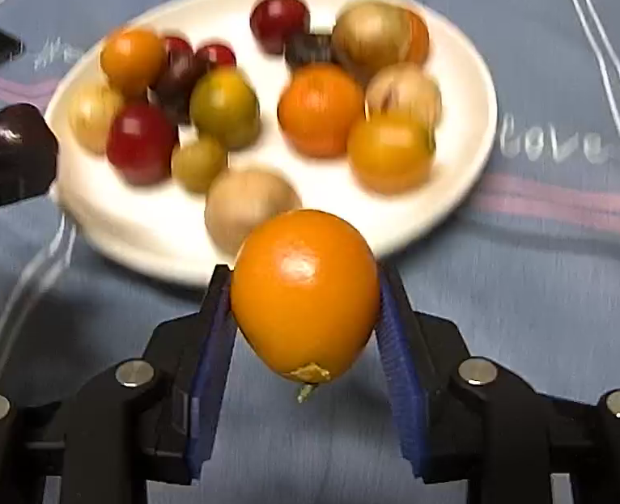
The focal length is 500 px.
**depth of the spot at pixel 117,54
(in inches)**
9.5 inches

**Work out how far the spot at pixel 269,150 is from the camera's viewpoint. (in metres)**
0.265 metres

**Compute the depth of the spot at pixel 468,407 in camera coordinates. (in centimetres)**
7.8 centimetres

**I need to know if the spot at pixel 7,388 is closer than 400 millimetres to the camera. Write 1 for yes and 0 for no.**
1

